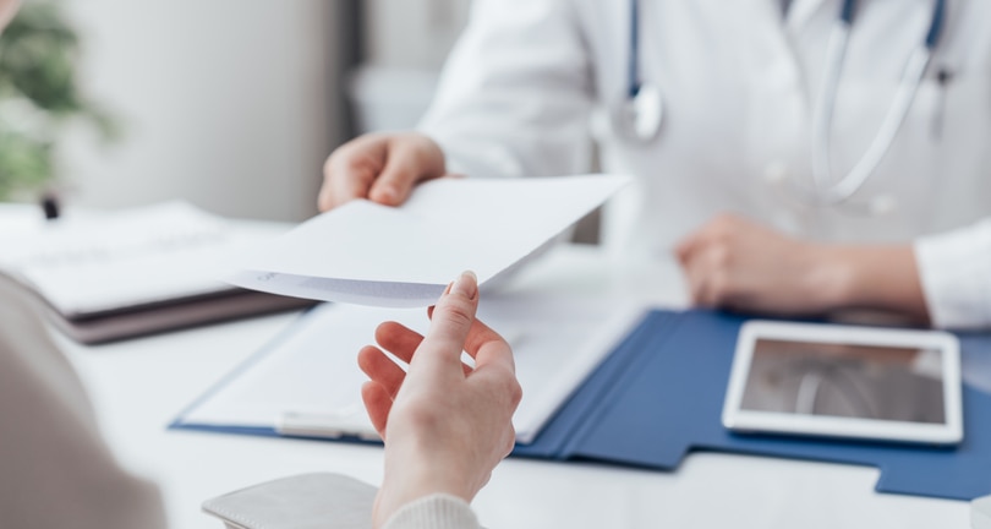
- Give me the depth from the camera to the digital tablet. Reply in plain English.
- Estimated at 4.4 feet.
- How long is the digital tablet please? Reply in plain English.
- 0.6 feet, roughly.
